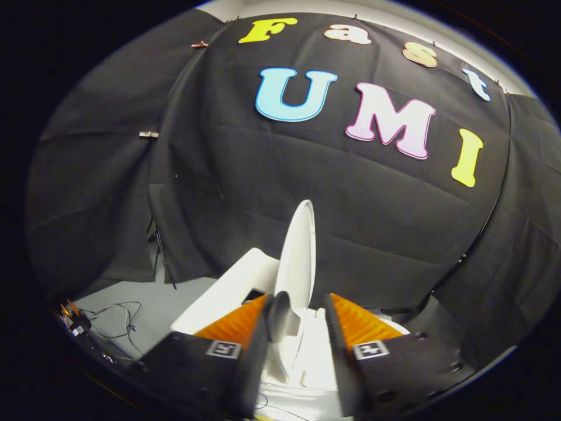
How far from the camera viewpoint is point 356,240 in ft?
2.791

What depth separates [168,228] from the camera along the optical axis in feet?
3.700

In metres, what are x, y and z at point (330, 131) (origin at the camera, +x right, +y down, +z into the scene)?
(0.202, -0.389, 0.716)

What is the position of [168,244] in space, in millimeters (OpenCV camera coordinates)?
(-821, 272, 1159)

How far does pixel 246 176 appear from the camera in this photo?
0.903 metres

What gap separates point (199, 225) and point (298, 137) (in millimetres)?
843

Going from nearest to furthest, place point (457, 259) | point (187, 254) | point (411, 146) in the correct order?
point (411, 146), point (457, 259), point (187, 254)

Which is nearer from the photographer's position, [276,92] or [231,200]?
[276,92]

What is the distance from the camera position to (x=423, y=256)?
76.5 cm

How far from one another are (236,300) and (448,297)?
1.310 metres

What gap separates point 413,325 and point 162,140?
222.9 cm

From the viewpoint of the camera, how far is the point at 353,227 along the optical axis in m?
0.833

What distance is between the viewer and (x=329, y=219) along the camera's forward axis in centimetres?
85.7

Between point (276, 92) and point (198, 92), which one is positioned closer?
point (276, 92)

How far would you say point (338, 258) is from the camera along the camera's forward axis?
913 mm

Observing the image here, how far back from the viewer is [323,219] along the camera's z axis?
2.841 ft

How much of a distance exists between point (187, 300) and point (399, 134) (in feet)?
6.285

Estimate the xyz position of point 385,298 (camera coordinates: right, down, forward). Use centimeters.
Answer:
(64.7, 64.5, 92.7)

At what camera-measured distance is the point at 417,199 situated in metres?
0.689

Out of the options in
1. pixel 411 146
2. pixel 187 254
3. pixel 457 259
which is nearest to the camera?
pixel 411 146

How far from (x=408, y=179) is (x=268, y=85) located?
0.824m

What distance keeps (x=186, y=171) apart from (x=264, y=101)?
2.037ft

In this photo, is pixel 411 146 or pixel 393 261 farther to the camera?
pixel 393 261
